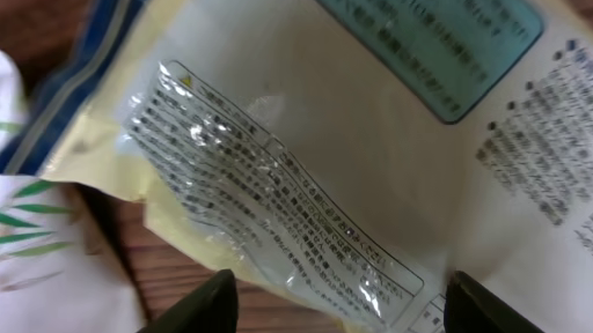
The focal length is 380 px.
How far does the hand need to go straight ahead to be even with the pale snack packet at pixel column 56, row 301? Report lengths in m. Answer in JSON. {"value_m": 0.020}
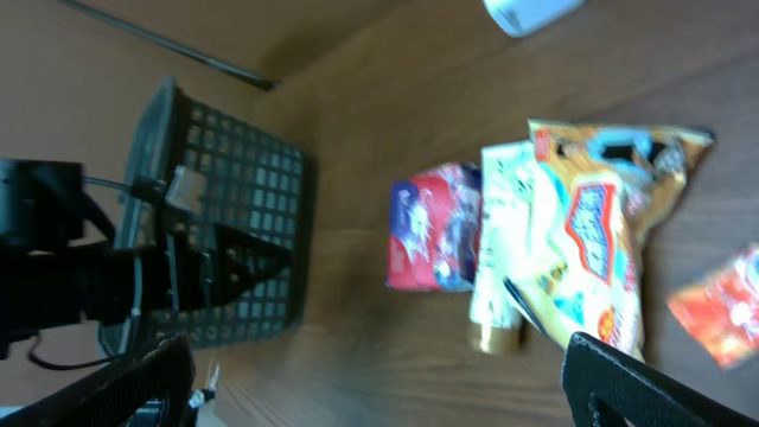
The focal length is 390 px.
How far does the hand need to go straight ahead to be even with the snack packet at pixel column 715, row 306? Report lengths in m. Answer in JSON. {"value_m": 0.140}
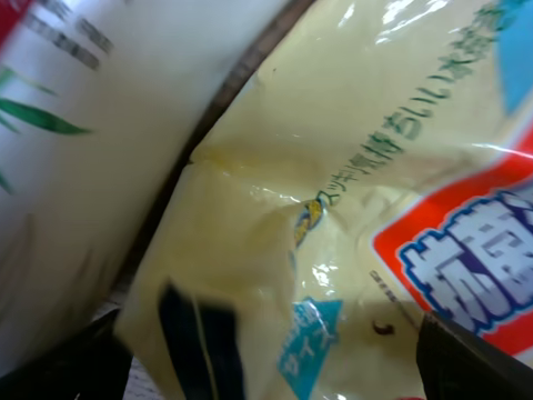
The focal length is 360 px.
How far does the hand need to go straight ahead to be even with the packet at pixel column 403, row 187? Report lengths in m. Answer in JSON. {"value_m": 0.013}
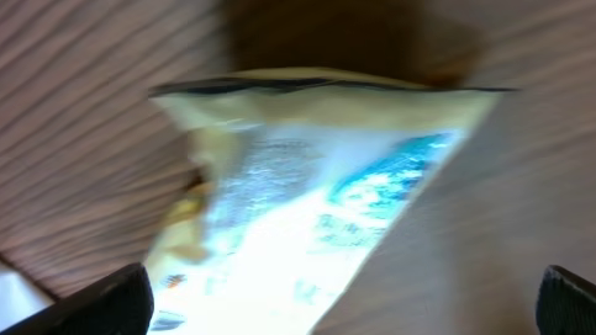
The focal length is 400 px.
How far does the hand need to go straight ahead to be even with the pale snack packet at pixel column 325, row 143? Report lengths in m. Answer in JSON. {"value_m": 0.064}
